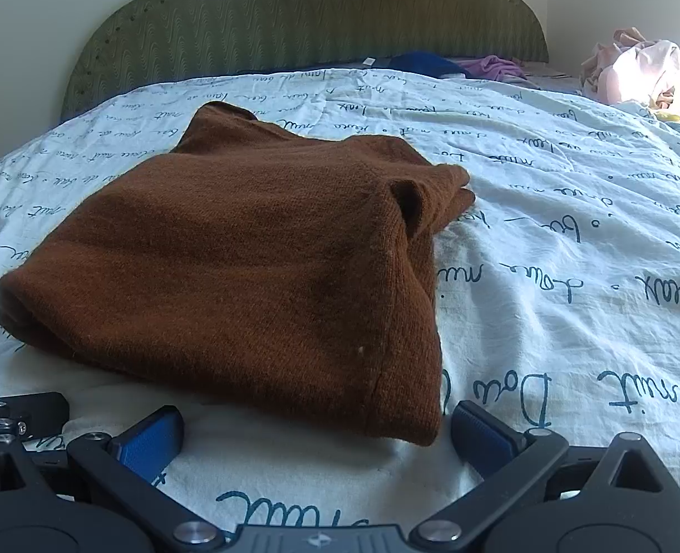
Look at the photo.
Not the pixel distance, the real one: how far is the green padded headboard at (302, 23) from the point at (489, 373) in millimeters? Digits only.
1278
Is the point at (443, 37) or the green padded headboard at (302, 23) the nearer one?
green padded headboard at (302, 23)
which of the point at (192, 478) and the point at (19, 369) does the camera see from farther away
point at (19, 369)
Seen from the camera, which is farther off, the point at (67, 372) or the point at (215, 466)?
point at (67, 372)
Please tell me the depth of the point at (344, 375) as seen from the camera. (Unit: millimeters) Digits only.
123
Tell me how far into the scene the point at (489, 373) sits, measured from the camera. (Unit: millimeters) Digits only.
150
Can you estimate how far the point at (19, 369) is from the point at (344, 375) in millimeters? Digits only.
158
